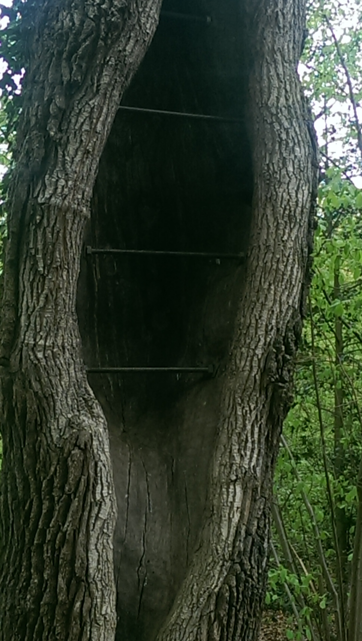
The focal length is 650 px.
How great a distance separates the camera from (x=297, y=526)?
486cm

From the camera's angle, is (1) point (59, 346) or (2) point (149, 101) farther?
(2) point (149, 101)

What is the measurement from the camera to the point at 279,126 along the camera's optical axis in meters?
2.21

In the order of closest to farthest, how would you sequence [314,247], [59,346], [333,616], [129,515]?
[59,346]
[129,515]
[314,247]
[333,616]

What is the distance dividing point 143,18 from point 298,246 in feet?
2.88

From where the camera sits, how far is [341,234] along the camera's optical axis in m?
3.91

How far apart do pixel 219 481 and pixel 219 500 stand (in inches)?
2.3

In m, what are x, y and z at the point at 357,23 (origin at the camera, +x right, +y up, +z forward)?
(1.16, 1.95, 4.27)

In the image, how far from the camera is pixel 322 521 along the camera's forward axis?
16.7 ft

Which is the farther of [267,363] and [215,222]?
[215,222]

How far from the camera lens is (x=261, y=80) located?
2.24 m

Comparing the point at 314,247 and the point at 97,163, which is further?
the point at 314,247

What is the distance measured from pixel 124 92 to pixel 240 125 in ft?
1.48

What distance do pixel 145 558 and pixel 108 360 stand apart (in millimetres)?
716

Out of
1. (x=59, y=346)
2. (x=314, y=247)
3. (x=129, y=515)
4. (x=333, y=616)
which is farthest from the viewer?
(x=333, y=616)

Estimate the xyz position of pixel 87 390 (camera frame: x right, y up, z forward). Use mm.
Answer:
(-269, -200, 1862)

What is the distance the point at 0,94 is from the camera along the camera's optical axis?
2.73m

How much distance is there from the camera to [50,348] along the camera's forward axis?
1.82 meters

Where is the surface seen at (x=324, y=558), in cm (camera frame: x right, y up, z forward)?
(95, -158, 431)

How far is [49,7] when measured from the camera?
6.63 feet

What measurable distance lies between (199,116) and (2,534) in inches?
61.7

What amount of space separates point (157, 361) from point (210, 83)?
1.11 meters

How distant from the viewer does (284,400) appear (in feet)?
6.85
